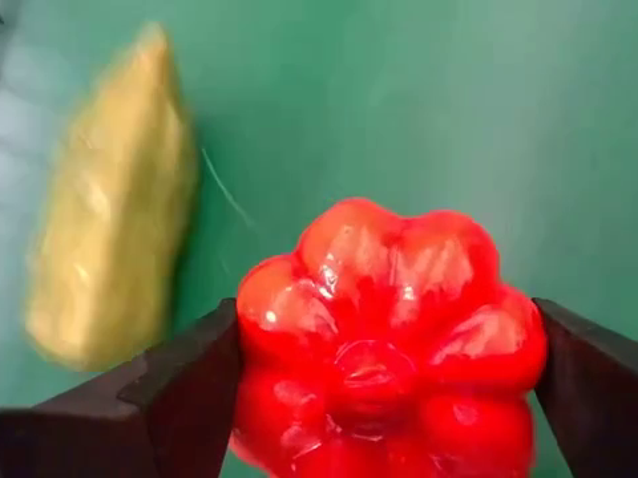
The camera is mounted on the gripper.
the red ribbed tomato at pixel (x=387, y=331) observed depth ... 8 cm
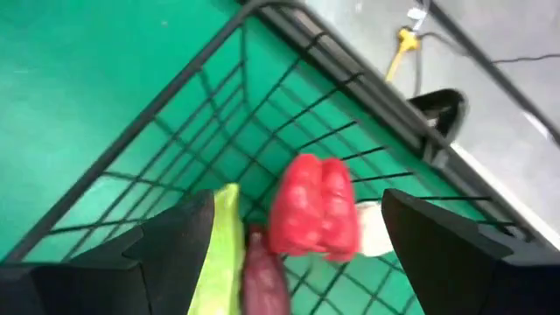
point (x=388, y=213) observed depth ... 10 cm
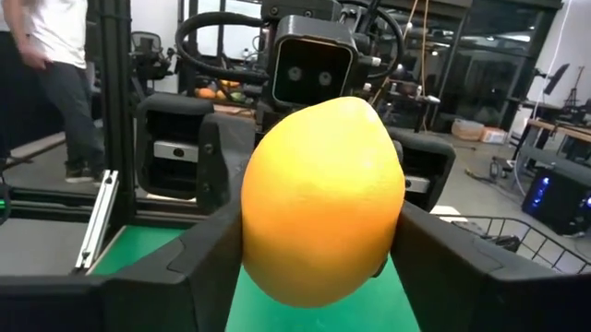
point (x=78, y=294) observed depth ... 3 cm
